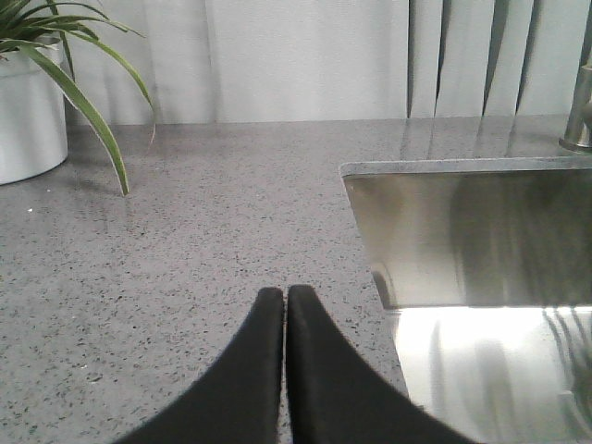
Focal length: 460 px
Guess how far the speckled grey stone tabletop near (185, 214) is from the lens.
Around 15.3 inches.

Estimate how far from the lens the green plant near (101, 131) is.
Around 15.9 inches.

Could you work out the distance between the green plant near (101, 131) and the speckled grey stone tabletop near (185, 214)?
Around 4.2 inches.

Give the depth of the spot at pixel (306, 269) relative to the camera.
Around 12.1 inches.

